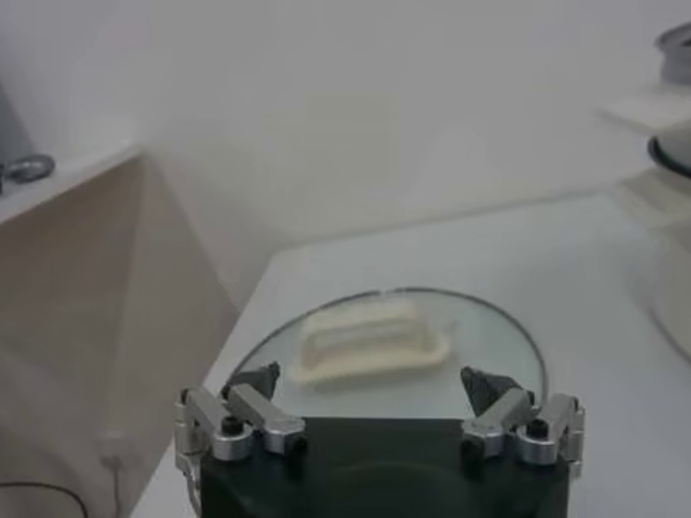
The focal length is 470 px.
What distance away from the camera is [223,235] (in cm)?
74.5

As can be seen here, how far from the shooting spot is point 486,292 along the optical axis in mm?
476

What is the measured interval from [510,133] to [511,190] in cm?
7.9

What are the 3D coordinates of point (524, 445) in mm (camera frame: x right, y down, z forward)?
(57, 59, 145)

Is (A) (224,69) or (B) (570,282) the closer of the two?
(B) (570,282)

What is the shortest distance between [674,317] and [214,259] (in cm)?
63.1

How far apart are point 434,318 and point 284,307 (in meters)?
0.186

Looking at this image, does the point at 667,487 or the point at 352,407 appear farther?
the point at 352,407

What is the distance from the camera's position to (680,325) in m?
0.321

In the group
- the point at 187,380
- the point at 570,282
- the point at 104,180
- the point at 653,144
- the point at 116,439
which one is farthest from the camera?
the point at 116,439

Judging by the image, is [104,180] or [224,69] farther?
[104,180]

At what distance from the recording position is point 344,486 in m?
0.133

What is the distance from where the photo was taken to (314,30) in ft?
1.985

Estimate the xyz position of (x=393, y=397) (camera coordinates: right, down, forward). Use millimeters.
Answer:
(39, 111, 370)

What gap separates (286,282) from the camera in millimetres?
616

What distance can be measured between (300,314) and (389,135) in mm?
283

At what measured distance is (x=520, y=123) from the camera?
0.612 metres

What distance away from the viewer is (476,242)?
1.897ft

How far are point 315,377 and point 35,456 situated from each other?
1022 mm

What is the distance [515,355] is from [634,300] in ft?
0.407

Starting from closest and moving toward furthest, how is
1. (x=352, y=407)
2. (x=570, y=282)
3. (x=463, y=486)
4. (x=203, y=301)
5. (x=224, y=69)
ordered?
(x=463, y=486) < (x=352, y=407) < (x=570, y=282) < (x=224, y=69) < (x=203, y=301)

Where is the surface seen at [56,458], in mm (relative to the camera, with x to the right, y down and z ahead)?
(-655, 452, 1046)

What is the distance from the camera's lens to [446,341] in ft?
1.266
